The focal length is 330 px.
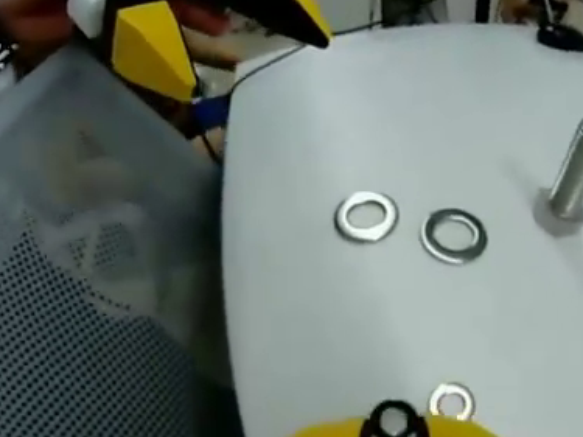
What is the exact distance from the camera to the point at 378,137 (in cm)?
23.0

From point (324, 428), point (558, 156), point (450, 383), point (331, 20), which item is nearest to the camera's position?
point (324, 428)

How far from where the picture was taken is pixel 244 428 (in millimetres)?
125

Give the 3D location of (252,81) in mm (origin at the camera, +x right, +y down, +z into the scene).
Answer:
(-53, -161, 368)

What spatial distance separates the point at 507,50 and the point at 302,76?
0.843 feet

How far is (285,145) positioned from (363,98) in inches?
3.34

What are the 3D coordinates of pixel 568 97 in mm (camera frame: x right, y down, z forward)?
(256, -138, 226)

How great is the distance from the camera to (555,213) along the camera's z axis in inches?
5.32

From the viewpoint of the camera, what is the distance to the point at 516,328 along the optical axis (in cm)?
11.4

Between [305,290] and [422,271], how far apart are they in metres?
0.059

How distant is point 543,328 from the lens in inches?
4.31

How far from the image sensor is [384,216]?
0.585 ft

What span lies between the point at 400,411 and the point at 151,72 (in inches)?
6.15

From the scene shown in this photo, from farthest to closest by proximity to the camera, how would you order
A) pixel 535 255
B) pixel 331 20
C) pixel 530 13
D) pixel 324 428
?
pixel 331 20, pixel 530 13, pixel 535 255, pixel 324 428

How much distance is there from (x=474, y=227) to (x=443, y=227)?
0.017 meters

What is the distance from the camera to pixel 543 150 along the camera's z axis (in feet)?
0.602

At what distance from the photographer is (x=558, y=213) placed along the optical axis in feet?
0.438

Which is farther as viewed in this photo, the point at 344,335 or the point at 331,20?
the point at 331,20

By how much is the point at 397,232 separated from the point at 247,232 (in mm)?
89

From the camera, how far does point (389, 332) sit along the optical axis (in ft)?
0.441

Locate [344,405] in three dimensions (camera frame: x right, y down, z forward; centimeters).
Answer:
(1.9, 7.6, 11.9)

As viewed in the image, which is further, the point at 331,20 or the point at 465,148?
the point at 331,20
